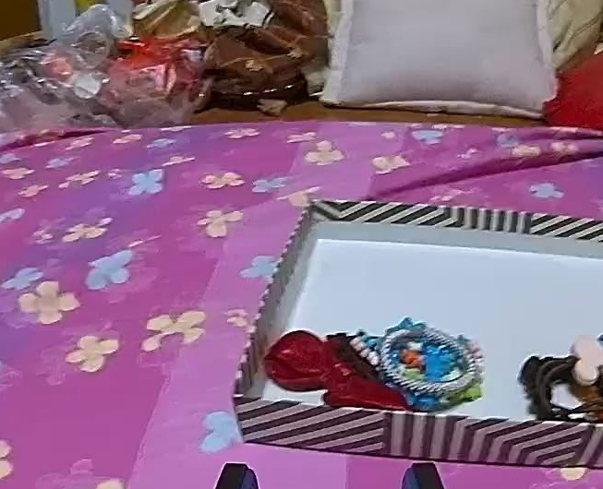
the point at x=98, y=212 depth estimate	57 cm.
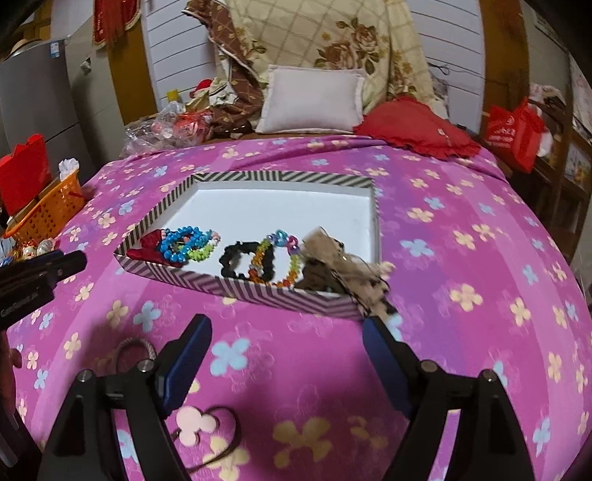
the point at x=182, y=349 depth estimate	8 cm.
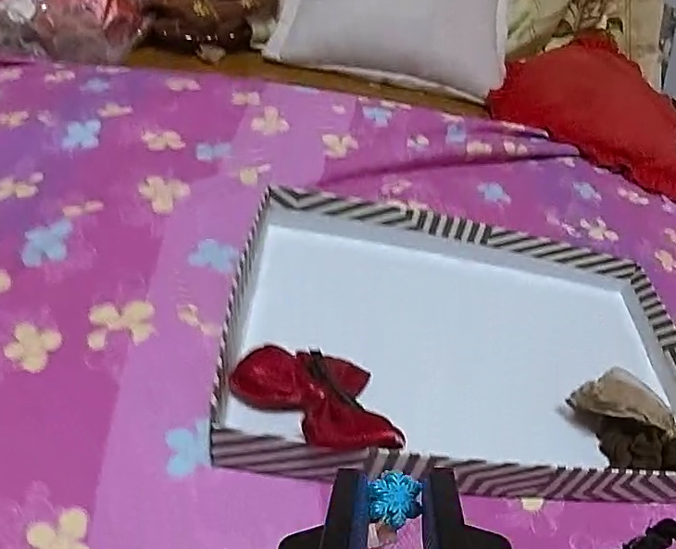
the point at x=280, y=355 depth estimate	32 cm.
